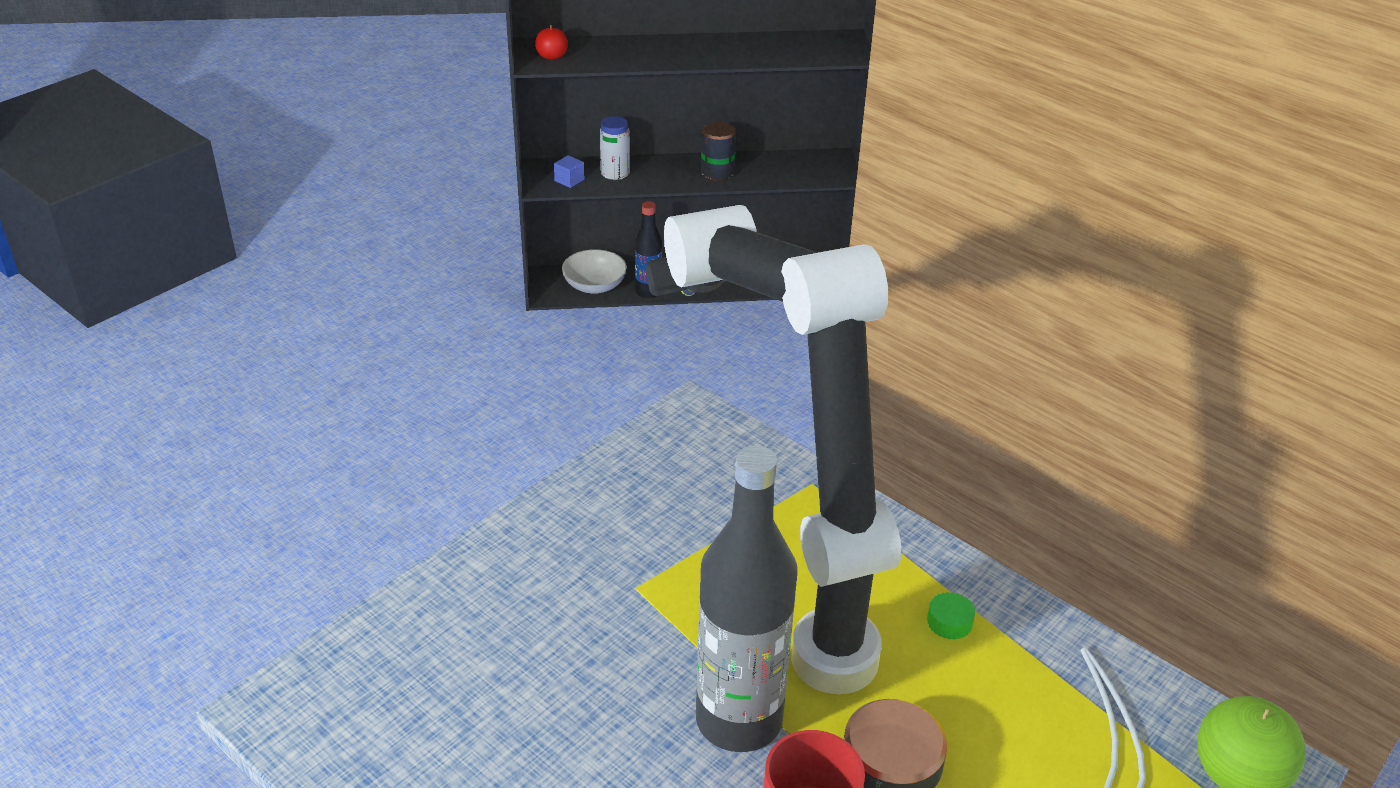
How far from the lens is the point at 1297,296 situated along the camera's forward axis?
136.1 centimetres

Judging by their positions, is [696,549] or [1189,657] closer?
[696,549]

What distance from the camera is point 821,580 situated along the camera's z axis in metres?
1.159

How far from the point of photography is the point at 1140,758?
1189 mm

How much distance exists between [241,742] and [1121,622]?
105.5cm

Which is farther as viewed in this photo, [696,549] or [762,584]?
[696,549]

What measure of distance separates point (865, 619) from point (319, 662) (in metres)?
0.487

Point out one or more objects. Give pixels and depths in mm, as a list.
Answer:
- can (897, 744): 1158 mm
- cap (951, 615): 1291 mm

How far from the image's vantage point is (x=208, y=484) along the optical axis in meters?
2.728

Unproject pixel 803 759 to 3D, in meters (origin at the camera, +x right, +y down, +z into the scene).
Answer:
(0.084, 0.297, 1.140)

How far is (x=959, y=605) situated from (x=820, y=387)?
315 mm

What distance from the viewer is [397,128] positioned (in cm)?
381.6

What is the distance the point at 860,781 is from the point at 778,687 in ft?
0.359

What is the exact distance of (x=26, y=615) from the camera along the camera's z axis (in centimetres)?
246.3

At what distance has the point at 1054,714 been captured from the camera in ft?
4.031

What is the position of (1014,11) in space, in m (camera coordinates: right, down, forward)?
(0.319, -0.388, 1.427)

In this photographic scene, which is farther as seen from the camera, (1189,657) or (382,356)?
(382,356)

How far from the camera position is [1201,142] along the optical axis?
4.441 ft
